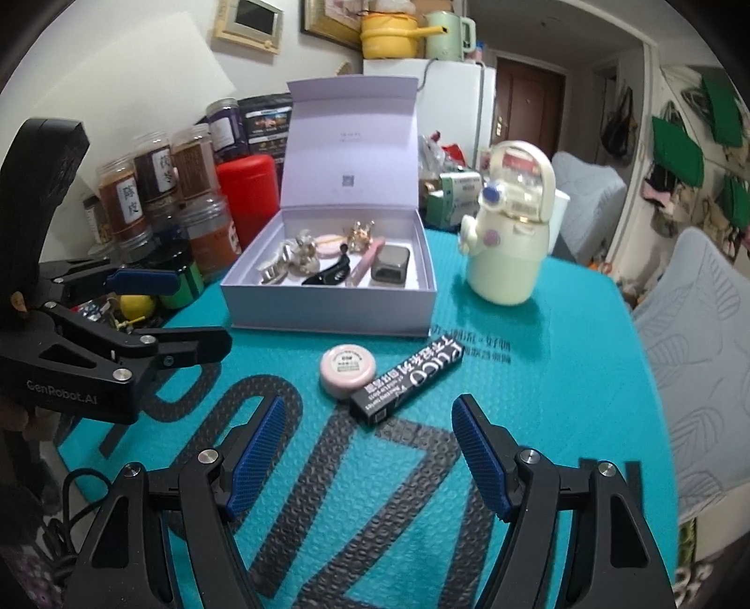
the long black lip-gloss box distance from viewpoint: 0.215 meters
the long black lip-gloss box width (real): 0.029 meters
